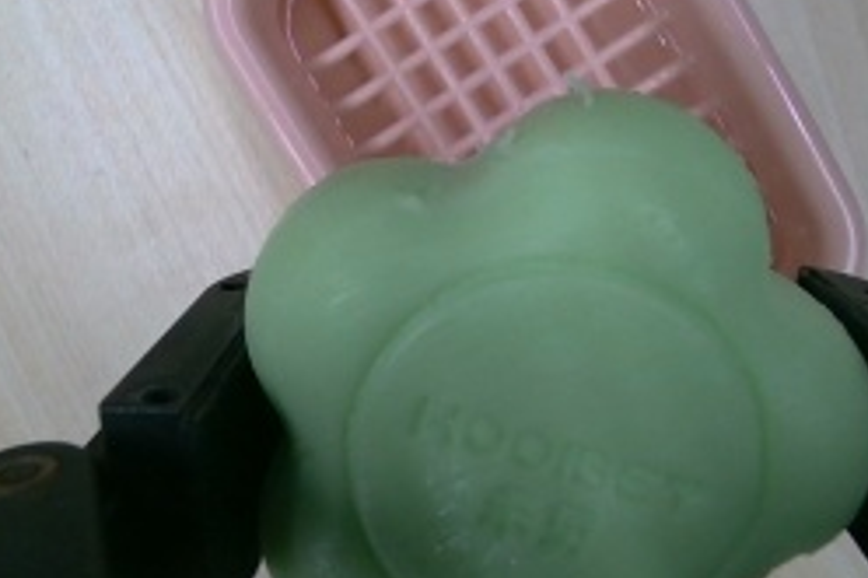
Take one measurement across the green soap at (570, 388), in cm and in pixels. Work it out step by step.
Physical size ~ 5.5 cm
Edge pixels: (281, 411), (864, 365)
Apparent size = sqrt((864 - 281)**2 + (411 - 365)**2) = 585 px
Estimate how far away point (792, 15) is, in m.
0.166
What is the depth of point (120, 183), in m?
0.171
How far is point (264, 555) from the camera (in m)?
0.079
